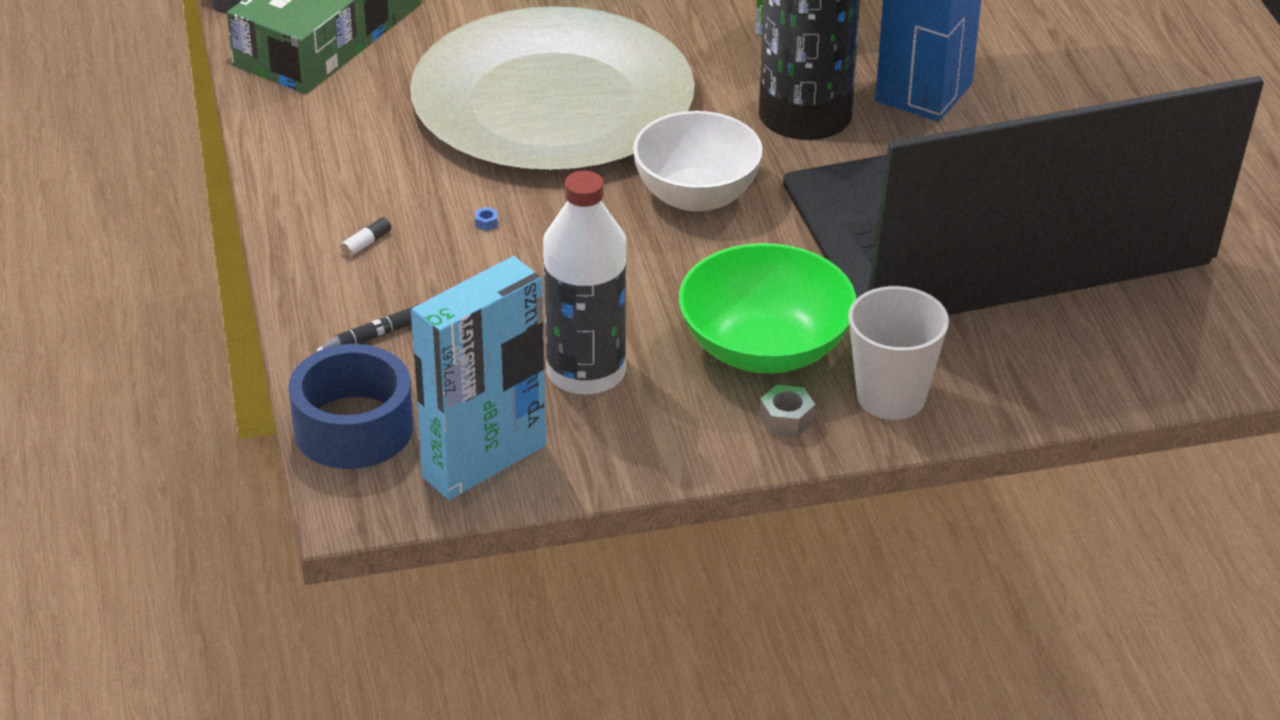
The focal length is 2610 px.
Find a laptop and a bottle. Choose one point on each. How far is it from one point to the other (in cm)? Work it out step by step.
Laptop: pixel (1037, 199), depth ≈ 215.1 cm
Bottle: pixel (585, 291), depth ≈ 207.5 cm
Difference in the image plane ≈ 37.9 cm
Depth difference = 215.1 - 207.5 = 7.6 cm
Distance = sqrt(difference in the image plane^2 + depth difference^2) = sqrt(37.9^2 + 7.6^2) = 38.7 cm
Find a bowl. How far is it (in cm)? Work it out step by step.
Location: (766, 306)
Opposite edges: (681, 308), (849, 308)
Apparent size = 849 - 681 = 168 px
Physical size ≈ 14.1 cm
Depth = focal length * physical size / apparent size = 2610 * 14.1 / 168 = 219.1 cm
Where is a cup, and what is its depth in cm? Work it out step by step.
Location: (895, 349)
Opposite edges: (870, 413), (907, 288)
Apparent size = sqrt((907 - 870)^2 + (413 - 288)^2) = 130 px
Physical size ≈ 10.6 cm
Depth = focal length * physical size / apparent size = 2610 * 10.6 / 130 = 212.8 cm
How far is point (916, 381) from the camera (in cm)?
209.4
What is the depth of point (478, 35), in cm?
251.8
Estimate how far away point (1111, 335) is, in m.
2.207
